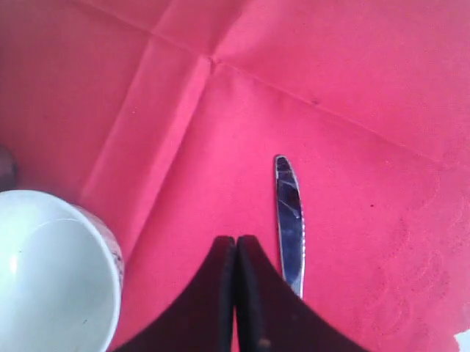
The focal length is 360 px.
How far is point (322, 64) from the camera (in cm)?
24.5
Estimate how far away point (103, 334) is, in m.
0.227
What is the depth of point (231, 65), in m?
0.255
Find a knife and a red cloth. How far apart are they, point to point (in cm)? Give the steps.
Knife: at (291, 226), depth ≈ 25.2 cm
Red cloth: at (149, 111), depth ≈ 26.7 cm
Gap in the image plane ≈ 13.1 cm
Depth gap = 26.7 − 25.2 = 1.5 cm
Total distance = √(gap in the image plane² + depth gap²) = √(13.1² + 1.5²) = 13.2 cm
